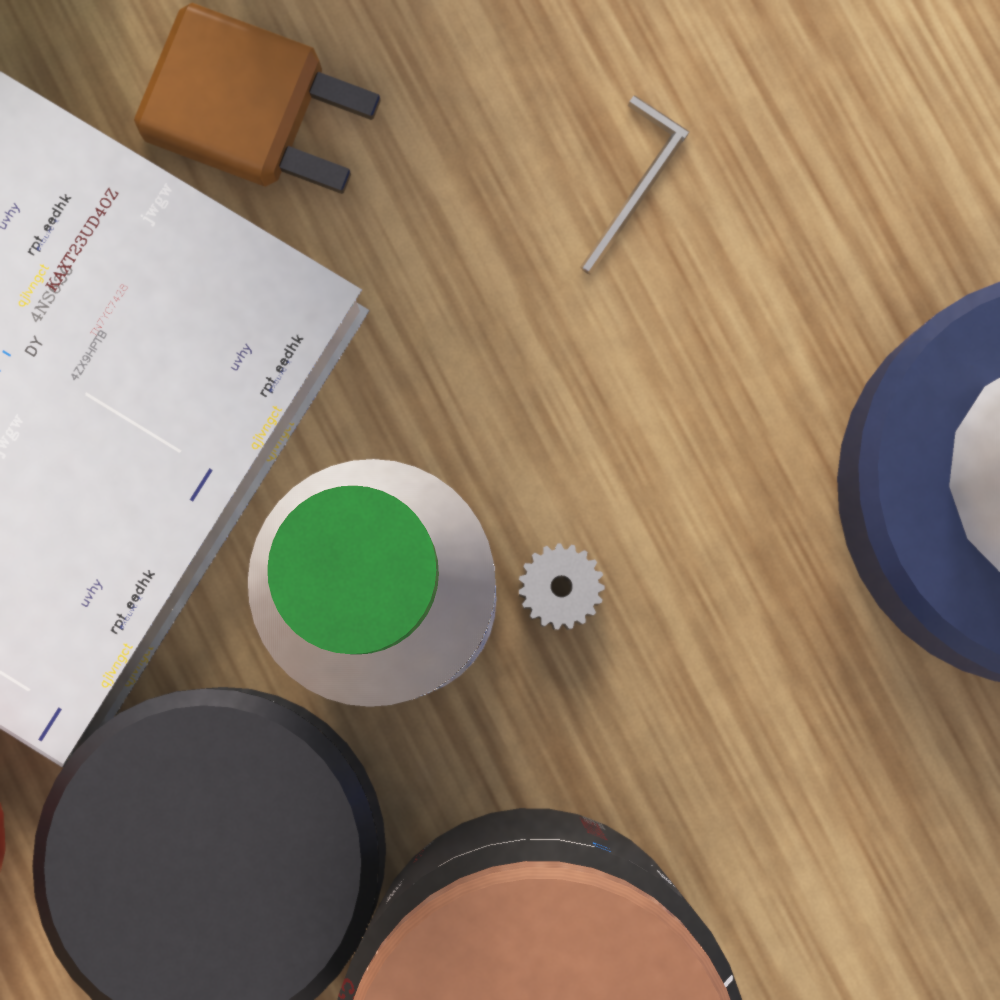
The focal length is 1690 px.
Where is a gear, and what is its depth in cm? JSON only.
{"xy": [568, 571], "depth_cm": 43.7}
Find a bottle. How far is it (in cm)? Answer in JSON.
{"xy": [372, 583], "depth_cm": 30.0}
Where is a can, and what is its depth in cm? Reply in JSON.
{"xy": [209, 852], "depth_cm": 41.1}
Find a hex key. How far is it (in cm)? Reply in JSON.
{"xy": [642, 184], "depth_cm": 46.0}
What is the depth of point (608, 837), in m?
0.40
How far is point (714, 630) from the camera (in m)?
0.45
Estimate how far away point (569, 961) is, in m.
0.34
